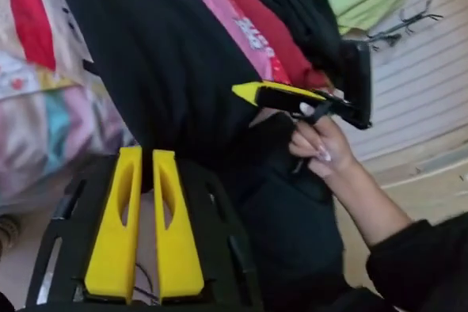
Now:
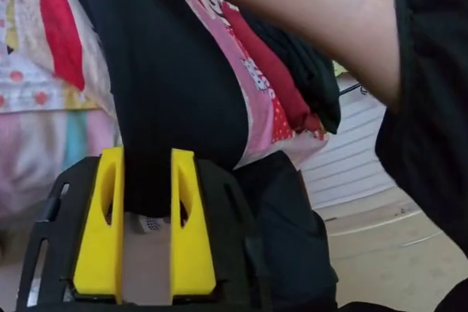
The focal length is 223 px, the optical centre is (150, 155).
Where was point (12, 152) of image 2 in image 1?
[1, 135]
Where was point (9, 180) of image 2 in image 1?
[3, 161]
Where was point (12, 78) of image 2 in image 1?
out of view
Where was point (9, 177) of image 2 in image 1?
[2, 158]
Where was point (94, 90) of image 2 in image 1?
[67, 69]
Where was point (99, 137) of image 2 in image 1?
[80, 110]
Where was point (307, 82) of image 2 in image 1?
[307, 37]
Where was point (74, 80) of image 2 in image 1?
[46, 63]
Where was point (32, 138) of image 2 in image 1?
[17, 121]
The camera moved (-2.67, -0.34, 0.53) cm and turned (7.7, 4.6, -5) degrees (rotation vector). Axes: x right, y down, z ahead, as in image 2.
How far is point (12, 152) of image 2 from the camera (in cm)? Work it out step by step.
Same point in image 1: (1, 135)
Lens distortion: too large to triangulate
Depth by eye ≈ 11.0 cm
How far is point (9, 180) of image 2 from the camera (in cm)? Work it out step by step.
Same point in image 1: (3, 161)
Lens distortion: too large to triangulate
Depth by eye ≈ 11.9 cm
